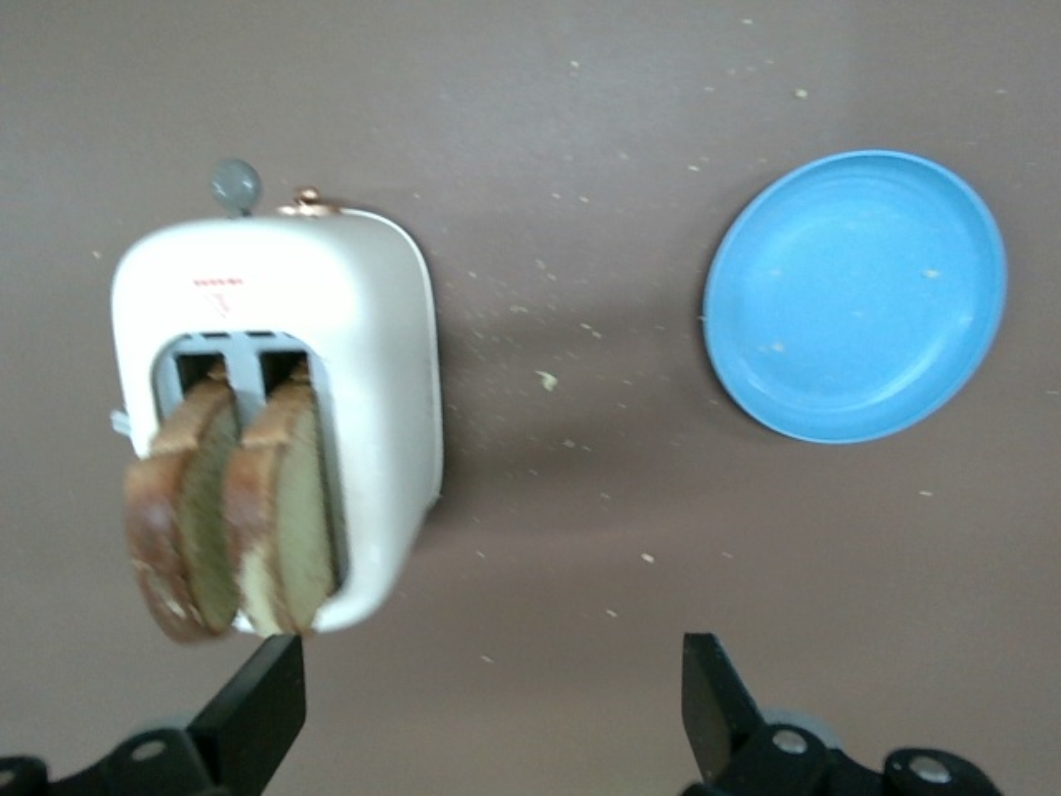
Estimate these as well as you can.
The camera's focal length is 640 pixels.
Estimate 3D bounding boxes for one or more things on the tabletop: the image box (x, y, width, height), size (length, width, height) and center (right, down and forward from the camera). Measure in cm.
1. blue plate: [705, 151, 301, 292]; [19.4, 19.3, 2.1]; [21.9, -6.6, 44.4] cm

